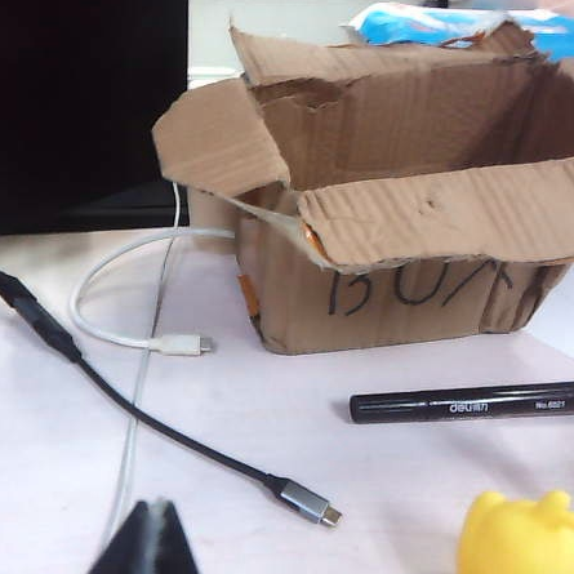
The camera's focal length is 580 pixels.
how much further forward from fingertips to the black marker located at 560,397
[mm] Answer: approximately 187 mm
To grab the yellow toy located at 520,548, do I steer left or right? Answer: right
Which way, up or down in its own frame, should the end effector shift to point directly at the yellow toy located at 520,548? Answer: down
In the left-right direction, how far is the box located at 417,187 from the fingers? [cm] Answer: right by 10.0 cm
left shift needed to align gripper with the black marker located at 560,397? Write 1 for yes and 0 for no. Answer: 0
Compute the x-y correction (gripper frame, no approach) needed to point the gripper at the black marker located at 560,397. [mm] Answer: right by 195 mm; down by 128 mm
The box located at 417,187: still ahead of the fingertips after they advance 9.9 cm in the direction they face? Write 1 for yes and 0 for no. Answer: 1
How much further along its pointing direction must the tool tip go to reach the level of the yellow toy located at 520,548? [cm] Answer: approximately 7.3 cm
